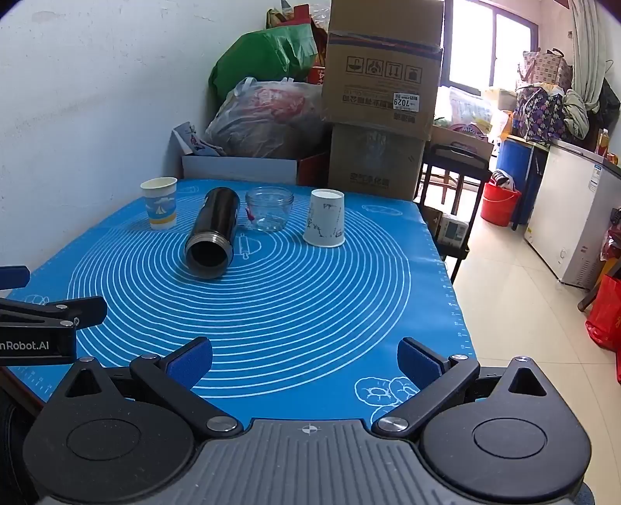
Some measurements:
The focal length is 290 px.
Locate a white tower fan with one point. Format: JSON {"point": null}
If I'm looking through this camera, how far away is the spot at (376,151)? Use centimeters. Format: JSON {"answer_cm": 69.6}
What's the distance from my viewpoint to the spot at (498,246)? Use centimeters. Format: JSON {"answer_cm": 167.3}
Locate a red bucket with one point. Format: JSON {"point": [500, 203]}
